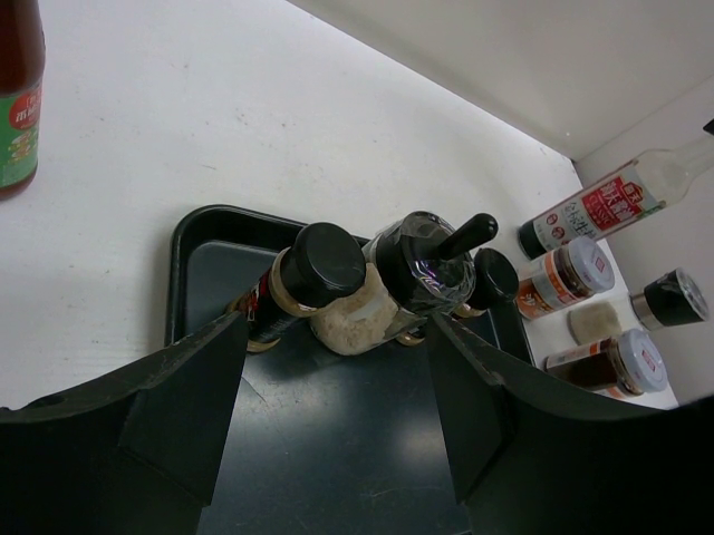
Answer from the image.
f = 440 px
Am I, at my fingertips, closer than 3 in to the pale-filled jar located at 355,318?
No.
